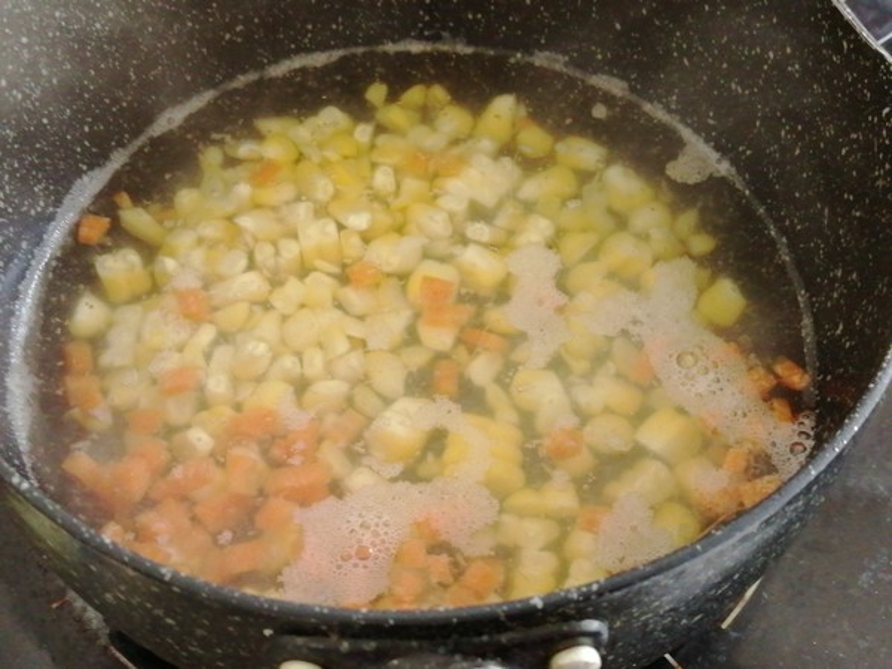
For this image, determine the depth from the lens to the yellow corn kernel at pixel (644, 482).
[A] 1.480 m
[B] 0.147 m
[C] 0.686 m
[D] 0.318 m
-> [D]
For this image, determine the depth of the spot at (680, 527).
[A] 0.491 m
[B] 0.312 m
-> [B]
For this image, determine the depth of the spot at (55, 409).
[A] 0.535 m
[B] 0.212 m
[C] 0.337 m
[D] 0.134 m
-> [C]
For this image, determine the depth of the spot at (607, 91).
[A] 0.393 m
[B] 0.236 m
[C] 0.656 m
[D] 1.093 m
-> [A]
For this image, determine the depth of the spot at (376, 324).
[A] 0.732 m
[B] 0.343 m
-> [B]
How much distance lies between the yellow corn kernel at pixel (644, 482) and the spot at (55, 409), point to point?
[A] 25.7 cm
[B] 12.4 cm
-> [B]
